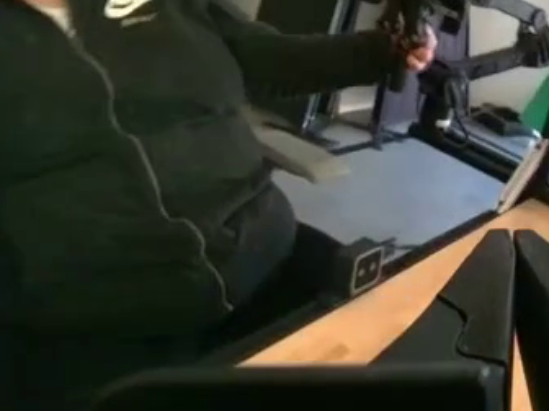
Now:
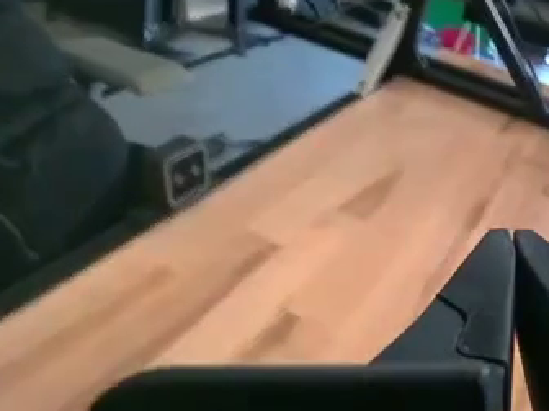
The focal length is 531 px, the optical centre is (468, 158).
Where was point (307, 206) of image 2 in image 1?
hidden
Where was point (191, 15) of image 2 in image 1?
[342, 109]
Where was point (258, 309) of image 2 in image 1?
hidden
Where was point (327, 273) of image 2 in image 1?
hidden
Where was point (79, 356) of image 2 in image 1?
hidden
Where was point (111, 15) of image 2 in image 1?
[280, 104]
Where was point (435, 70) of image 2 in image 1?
out of view
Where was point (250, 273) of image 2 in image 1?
hidden
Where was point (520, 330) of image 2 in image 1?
on the gripper
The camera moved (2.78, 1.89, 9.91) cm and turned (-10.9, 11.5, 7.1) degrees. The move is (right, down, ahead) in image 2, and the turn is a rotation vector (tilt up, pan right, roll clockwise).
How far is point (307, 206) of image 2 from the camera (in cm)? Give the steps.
Match in image 1: hidden, so can't triangulate
Estimated depth ~ 50.0 cm
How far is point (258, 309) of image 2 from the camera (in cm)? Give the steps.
Match in image 1: hidden, so can't triangulate
Estimated depth ~ 38.6 cm
